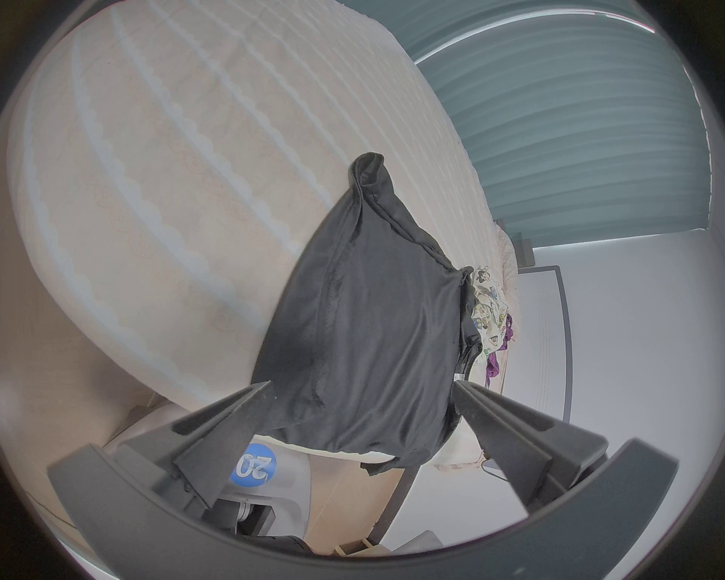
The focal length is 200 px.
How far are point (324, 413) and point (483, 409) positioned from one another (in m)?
0.17

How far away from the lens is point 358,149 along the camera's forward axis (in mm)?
267

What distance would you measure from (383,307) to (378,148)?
0.28 meters

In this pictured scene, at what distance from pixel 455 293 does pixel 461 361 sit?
18.3 centimetres

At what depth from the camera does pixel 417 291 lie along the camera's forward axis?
344mm

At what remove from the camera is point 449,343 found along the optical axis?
431mm

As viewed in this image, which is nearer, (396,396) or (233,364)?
(233,364)

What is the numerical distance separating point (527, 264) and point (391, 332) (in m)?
1.78

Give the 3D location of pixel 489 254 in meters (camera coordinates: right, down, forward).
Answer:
(0.663, -0.185, 0.898)

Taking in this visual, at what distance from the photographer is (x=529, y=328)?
1074 mm

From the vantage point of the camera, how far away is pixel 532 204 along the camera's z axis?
1220 millimetres

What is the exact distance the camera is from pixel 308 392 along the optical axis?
0.17 meters

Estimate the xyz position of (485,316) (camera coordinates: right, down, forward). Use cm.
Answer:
(39.9, 8.6, 56.8)

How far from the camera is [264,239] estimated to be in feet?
0.54

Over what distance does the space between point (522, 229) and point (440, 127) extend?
1426 mm

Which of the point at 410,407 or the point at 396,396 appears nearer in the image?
the point at 396,396

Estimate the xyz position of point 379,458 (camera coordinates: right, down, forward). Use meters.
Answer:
(0.028, 0.263, 0.246)

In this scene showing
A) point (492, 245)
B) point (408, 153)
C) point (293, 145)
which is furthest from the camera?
point (492, 245)

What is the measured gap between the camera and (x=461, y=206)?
0.61m

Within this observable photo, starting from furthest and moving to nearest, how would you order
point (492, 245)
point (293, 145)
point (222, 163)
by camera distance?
1. point (492, 245)
2. point (293, 145)
3. point (222, 163)

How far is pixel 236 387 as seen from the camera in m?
0.14

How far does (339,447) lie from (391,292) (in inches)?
8.58
